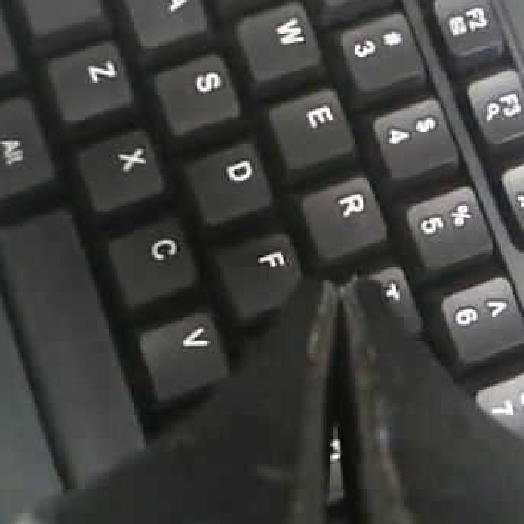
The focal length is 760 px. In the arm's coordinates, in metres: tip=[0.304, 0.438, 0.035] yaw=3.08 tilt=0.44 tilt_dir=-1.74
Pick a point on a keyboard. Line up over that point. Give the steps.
Keyboard: pixel (185, 69)
Going straight down, the gripper lands at: (326, 347)
Offset right in the image ≈ -0.029 m
Offset up in the image ≈ 0.053 m
Image right, in the arm's axes = (cos(yaw), sin(yaw)) = (cos(3.08), sin(3.08)) = (-0.998, 0.062)
Image up, in the arm's axes = (-sin(yaw), cos(yaw)) = (-0.062, -0.998)
Move = offset right × image right + offset up × image up = -0.029 × (-0.998, 0.062) + 0.053 × (-0.062, -0.998) = (0.026, -0.055) m
Goal = tip + move = (0.304, 0.438) + (0.026, -0.055) = (0.330, 0.383) m
Length of the move = √(0.026² + (-0.055)²) = 0.061 m
Already lined up (within 0.02 m)? 0.061 ≥ 0.02, so no
